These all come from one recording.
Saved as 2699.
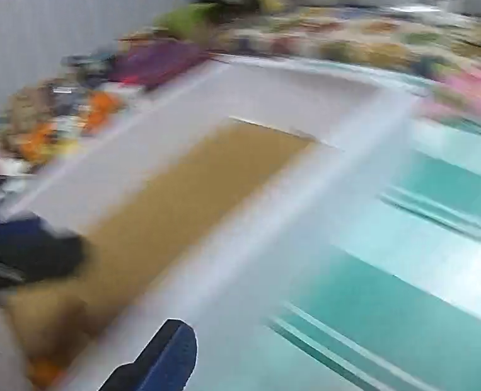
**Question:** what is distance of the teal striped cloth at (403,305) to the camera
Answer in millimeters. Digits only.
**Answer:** 284

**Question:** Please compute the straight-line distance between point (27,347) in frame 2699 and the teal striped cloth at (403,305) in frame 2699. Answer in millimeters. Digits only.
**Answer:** 393

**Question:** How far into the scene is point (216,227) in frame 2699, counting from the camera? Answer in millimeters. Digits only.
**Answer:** 418

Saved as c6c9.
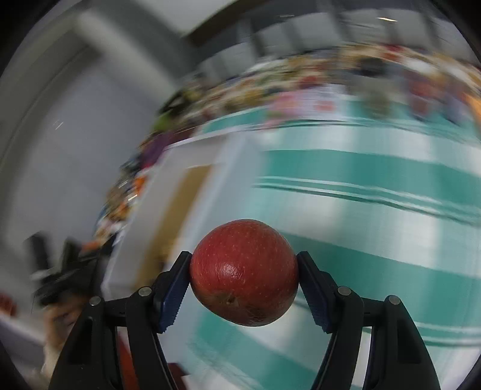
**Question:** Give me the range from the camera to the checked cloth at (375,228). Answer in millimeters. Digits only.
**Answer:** 211

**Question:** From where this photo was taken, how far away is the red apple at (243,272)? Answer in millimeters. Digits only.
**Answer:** 82

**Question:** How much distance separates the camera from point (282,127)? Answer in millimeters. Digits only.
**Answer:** 426

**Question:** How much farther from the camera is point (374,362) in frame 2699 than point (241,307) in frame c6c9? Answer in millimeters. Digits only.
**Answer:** 176

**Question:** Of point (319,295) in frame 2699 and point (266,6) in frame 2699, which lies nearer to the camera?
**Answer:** point (319,295) in frame 2699

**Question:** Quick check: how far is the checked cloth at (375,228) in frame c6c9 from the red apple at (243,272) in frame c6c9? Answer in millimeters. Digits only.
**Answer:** 225

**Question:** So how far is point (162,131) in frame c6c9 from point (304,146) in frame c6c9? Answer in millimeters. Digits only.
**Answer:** 1456

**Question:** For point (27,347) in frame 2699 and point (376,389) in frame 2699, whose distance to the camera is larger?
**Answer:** point (27,347) in frame 2699

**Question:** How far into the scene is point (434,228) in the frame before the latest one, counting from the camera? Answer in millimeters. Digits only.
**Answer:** 335

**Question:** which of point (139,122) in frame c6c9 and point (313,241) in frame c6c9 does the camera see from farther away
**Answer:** point (139,122) in frame c6c9

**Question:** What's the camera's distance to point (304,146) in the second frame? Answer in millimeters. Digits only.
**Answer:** 357

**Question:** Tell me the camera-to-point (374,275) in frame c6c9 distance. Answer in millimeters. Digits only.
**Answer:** 184

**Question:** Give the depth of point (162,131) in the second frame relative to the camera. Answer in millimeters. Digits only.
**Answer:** 1425

